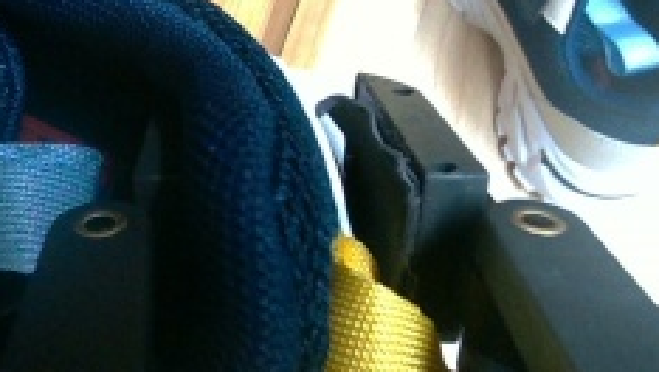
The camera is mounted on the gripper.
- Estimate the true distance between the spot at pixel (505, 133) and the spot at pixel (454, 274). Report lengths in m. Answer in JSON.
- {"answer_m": 0.274}
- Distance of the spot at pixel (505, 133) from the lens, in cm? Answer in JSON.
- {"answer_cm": 34.8}
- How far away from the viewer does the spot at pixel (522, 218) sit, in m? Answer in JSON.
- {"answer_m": 0.082}
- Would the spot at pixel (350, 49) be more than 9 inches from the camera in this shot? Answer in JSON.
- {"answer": true}
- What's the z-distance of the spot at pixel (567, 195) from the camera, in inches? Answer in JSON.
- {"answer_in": 13.7}
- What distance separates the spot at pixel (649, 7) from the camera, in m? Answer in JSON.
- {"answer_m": 0.293}
